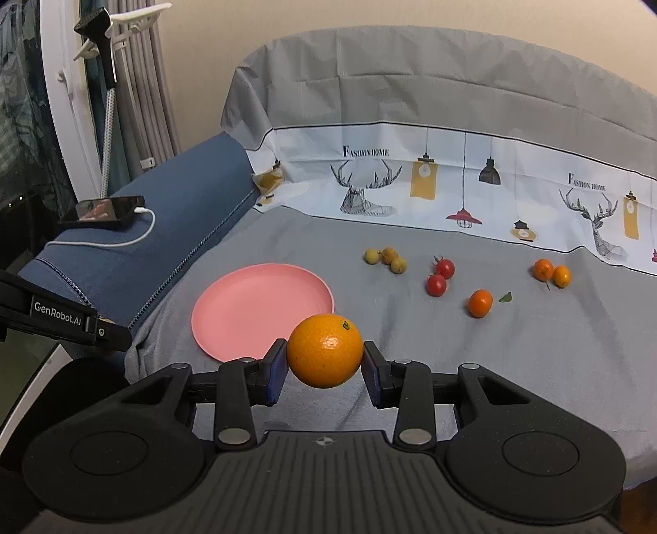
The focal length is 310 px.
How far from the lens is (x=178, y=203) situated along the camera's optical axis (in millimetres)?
484

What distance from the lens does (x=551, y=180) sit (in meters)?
0.597

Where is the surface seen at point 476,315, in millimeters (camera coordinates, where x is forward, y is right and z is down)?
(402, 217, 58)

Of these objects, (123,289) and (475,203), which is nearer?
(123,289)

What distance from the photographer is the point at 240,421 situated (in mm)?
63

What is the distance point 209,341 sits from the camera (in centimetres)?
38.6

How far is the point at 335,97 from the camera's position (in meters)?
0.668

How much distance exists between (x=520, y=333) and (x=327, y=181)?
57.6 centimetres

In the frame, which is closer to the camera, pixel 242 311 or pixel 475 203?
pixel 242 311

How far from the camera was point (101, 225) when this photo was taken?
0.361 meters

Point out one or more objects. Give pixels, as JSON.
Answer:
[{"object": "printed white cloth band", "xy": [452, 184]}]

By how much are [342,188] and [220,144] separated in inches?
12.67

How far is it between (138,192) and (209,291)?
23.4cm

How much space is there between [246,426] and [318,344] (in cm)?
6.5

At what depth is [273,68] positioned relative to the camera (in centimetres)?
66.0

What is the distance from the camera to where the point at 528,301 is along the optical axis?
0.419 metres

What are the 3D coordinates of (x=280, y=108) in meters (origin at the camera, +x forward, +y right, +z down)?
(0.694, -0.114, -0.424)

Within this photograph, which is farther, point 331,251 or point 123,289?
point 331,251
